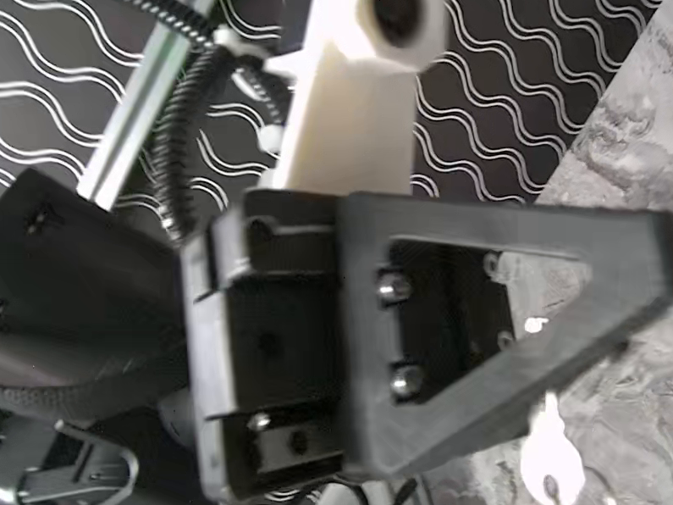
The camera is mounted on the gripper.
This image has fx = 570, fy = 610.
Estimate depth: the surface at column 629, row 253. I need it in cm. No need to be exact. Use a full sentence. The surface at column 629, row 253 lies at roughly 10 centimetres from the camera.
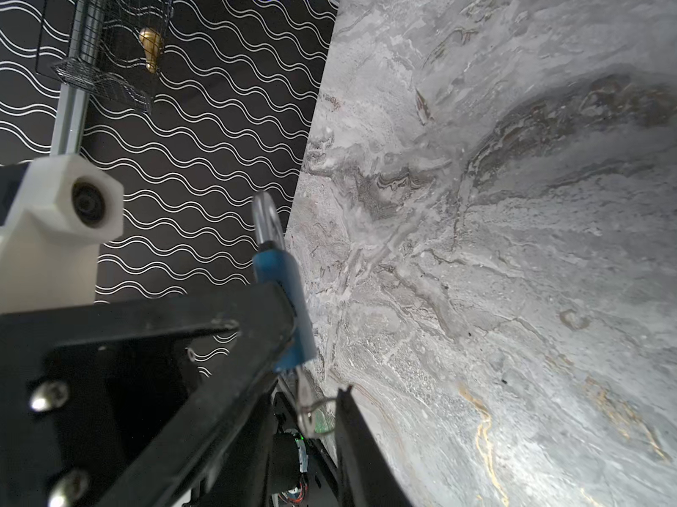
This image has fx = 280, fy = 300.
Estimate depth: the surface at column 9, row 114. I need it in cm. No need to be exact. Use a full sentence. The surface at column 9, row 114 lies at roughly 36 centimetres from the camera.
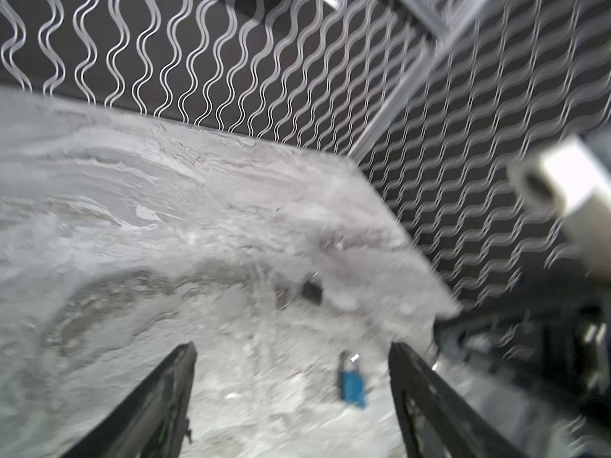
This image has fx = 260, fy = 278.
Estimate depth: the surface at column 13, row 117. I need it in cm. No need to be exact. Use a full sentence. The surface at column 13, row 117 lies at roughly 32 centimetres from the camera.
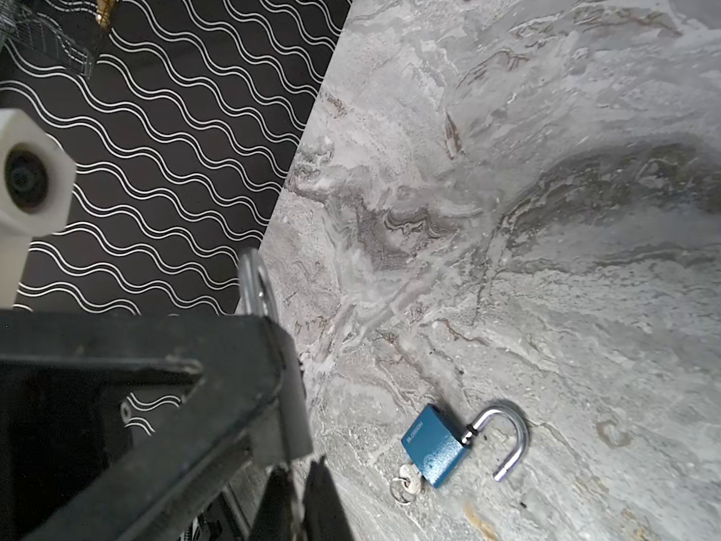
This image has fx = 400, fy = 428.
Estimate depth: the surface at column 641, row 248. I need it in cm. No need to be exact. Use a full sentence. The surface at column 641, row 248 lies at roughly 24 centimetres from the camera.
